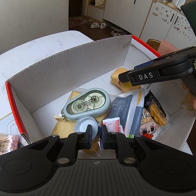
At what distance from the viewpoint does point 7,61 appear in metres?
0.287

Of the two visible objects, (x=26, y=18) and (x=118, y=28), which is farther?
(x=118, y=28)

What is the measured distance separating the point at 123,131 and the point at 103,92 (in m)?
0.074

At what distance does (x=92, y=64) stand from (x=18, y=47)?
13.57 inches

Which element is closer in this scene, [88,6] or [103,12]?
[103,12]

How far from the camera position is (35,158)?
0.054m

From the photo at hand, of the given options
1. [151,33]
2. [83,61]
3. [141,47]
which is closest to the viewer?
[83,61]

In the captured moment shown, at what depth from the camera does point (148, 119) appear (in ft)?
0.661

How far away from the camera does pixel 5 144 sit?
0.142 metres

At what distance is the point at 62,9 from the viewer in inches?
32.78

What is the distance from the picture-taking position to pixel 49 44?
1.153 ft

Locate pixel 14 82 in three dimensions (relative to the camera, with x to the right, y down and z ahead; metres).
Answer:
(-0.122, -0.024, 0.133)

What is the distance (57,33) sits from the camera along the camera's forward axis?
0.397 m

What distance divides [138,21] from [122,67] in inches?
70.55

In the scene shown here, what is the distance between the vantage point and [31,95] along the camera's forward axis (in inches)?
6.92

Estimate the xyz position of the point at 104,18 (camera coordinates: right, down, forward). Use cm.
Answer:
(13.9, -174.6, 203.6)

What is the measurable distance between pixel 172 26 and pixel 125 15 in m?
0.899

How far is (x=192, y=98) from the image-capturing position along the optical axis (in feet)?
0.387

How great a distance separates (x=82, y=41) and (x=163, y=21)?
1.573 meters

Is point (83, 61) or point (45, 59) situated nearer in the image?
point (45, 59)

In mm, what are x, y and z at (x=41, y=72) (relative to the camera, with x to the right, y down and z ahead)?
(-90, -41, 160)

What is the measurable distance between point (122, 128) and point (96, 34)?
2.179 metres

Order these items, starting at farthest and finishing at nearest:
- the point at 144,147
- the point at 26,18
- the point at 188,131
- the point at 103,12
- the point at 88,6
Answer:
the point at 88,6, the point at 103,12, the point at 26,18, the point at 188,131, the point at 144,147
